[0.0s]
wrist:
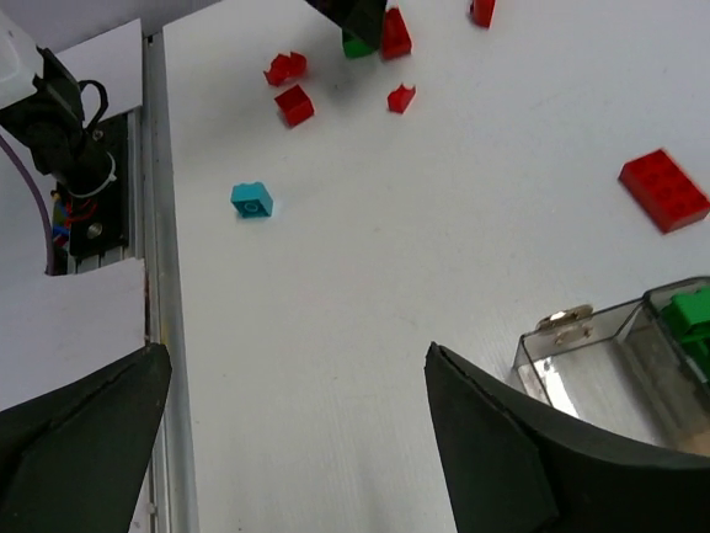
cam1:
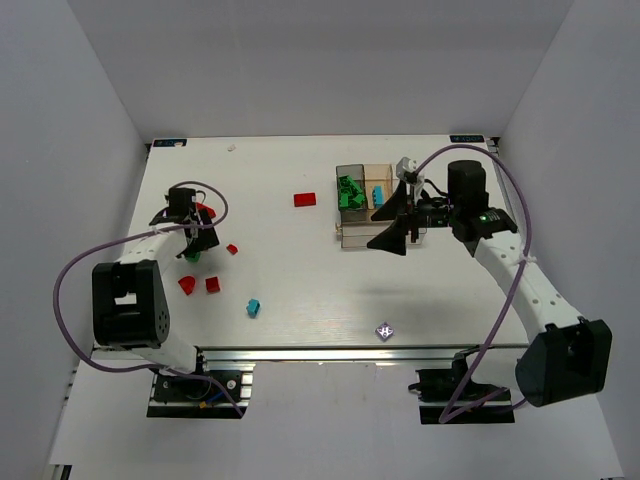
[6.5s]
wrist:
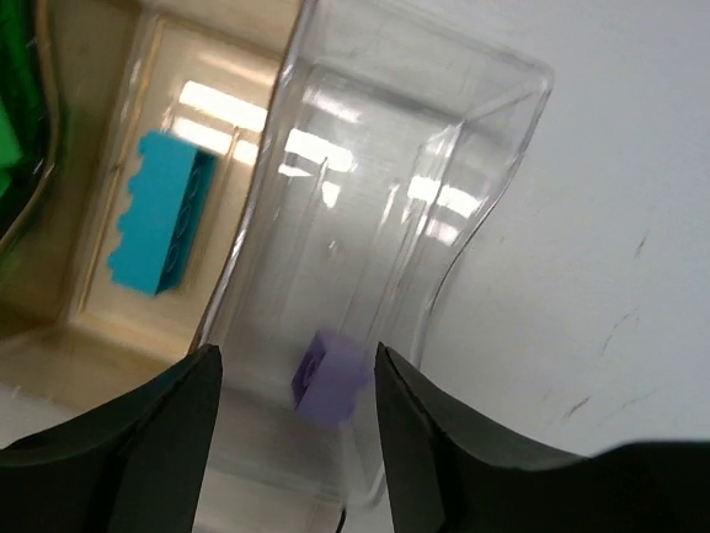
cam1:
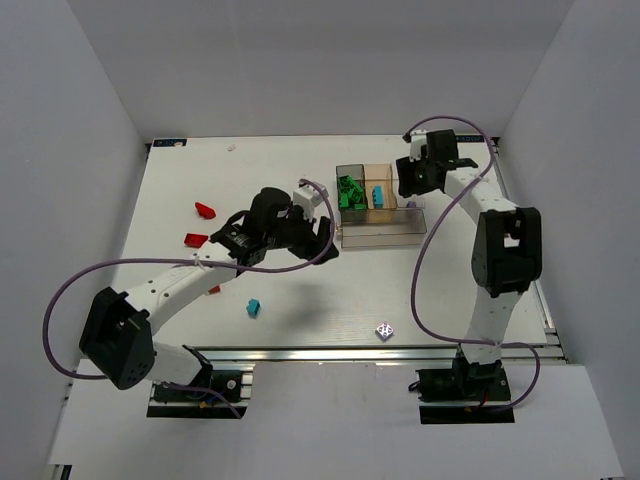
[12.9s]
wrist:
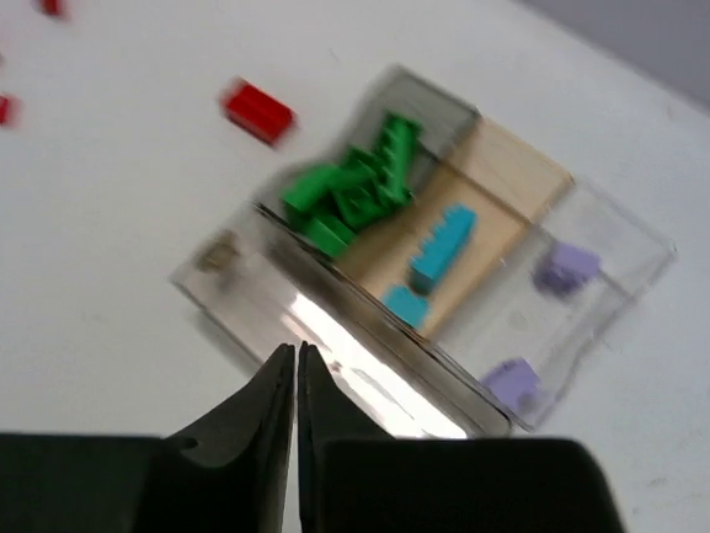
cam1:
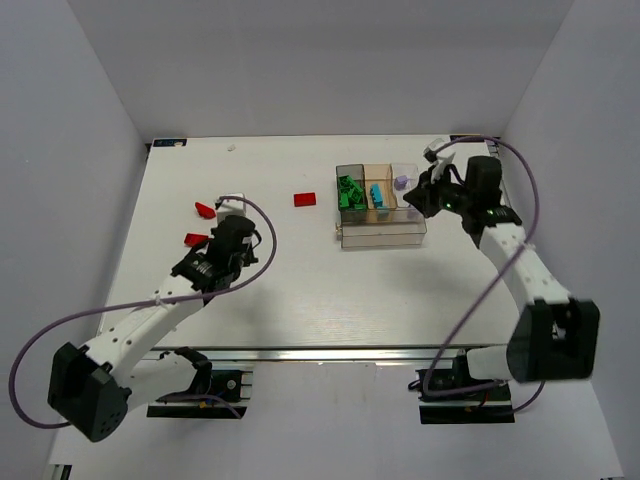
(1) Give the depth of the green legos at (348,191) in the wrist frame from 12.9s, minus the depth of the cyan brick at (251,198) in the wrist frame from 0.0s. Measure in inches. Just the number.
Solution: -5
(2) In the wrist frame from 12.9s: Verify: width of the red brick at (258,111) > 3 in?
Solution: No
